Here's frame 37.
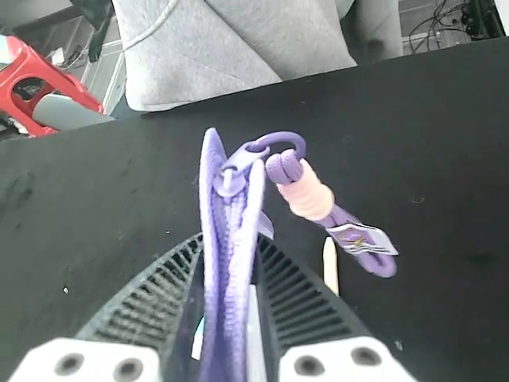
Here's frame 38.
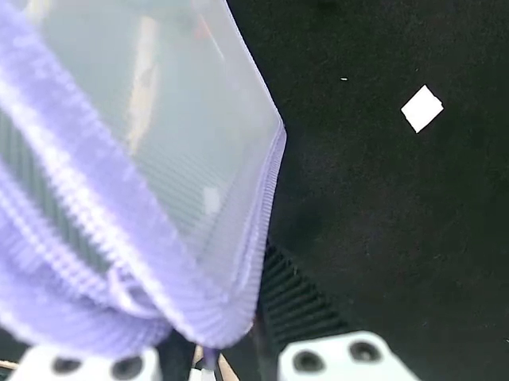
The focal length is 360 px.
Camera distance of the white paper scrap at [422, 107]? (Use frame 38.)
25 cm
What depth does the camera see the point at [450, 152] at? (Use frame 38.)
26 cm
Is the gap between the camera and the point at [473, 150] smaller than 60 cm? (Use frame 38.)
Yes
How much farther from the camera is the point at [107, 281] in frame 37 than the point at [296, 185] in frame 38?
17 cm
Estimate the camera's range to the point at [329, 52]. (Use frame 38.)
24 cm
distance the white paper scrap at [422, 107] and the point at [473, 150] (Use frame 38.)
5 cm
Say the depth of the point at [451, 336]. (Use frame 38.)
29 cm
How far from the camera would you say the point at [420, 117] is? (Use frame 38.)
25 cm
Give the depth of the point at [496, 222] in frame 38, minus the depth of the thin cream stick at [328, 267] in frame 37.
-6 cm
